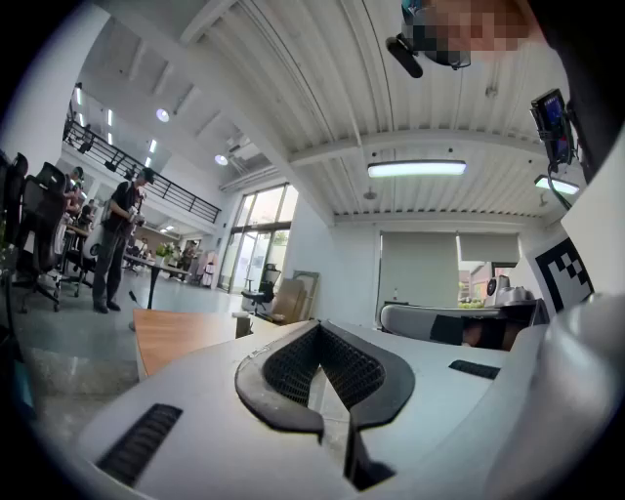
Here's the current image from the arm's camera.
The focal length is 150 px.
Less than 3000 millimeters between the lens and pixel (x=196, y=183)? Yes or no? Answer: No
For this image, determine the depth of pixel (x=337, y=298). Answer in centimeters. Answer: 297.3 centimeters
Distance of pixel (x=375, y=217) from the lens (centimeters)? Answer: 306.2 centimeters
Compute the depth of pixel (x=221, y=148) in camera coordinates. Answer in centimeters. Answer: 471.0 centimeters
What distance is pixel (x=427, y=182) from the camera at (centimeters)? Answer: 186.9 centimeters
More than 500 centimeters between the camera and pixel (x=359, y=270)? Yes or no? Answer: No
